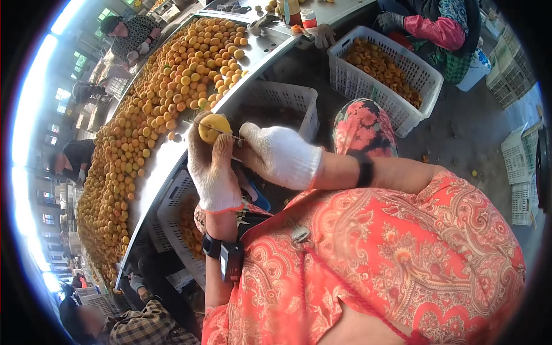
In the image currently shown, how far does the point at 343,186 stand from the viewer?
222mm

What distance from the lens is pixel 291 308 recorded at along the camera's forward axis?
138mm

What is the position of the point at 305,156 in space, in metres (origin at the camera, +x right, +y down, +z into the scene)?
(0.030, -0.017, 0.222)

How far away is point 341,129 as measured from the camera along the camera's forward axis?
1.314 ft

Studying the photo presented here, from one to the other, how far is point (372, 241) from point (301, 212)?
122mm

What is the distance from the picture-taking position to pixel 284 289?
0.536ft

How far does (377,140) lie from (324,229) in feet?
0.831

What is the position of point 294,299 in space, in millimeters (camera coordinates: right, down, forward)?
(13, 134, 146)

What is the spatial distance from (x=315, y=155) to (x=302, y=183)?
1.61 inches

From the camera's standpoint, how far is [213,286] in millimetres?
242

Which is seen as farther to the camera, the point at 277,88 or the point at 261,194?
the point at 261,194

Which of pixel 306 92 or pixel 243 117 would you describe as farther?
pixel 243 117

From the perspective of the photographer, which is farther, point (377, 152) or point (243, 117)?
point (243, 117)

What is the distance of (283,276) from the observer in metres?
0.177

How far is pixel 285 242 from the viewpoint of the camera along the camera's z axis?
0.219 m

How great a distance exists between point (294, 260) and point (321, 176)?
111 mm

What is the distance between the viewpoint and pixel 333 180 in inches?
8.69

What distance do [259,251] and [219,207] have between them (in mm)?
81

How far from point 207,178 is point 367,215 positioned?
0.201m

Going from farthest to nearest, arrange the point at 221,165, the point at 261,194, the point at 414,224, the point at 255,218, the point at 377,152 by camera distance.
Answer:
1. the point at 261,194
2. the point at 255,218
3. the point at 377,152
4. the point at 221,165
5. the point at 414,224

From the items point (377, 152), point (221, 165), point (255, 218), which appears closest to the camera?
point (221, 165)

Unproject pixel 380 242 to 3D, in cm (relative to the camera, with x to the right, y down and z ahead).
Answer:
(9.5, 7.0, 13.9)

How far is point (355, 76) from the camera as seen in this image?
2.173ft
